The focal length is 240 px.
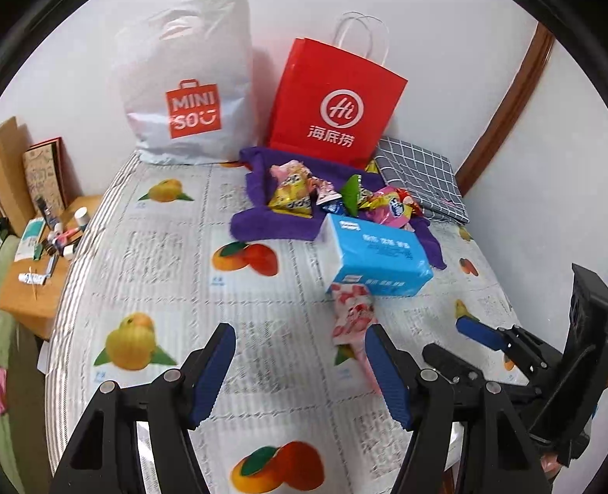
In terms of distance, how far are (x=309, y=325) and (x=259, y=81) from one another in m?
0.484

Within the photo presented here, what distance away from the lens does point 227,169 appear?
0.406 m

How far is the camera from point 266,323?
23.9 centimetres

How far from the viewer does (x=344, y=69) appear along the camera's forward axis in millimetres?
337

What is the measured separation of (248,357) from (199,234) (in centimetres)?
17.0

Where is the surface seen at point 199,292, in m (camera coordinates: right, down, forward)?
(-0.112, 0.048, 0.236)

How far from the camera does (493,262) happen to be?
2.033 ft

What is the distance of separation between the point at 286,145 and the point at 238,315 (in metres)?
0.348

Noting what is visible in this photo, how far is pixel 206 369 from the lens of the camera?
0.074 meters

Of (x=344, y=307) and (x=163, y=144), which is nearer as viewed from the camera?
(x=344, y=307)

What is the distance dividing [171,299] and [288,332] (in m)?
0.129

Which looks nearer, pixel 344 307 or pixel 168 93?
pixel 344 307

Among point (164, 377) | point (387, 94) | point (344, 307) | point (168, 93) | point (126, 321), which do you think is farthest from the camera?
point (387, 94)

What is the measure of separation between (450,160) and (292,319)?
0.768 metres

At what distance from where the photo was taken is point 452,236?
0.537m

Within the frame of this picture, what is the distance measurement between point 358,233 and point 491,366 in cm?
34.8

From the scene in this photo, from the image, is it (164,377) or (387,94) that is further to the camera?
(387,94)

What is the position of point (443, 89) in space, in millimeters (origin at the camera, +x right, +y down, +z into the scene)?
(383, -442, 468)

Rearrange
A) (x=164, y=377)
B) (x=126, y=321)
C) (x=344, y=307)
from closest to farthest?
1. (x=164, y=377)
2. (x=126, y=321)
3. (x=344, y=307)

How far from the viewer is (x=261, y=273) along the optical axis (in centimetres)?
27.9

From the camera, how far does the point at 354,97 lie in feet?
1.254

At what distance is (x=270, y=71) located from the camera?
40.5cm

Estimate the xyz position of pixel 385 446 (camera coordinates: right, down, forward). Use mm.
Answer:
(86, 203, 172)
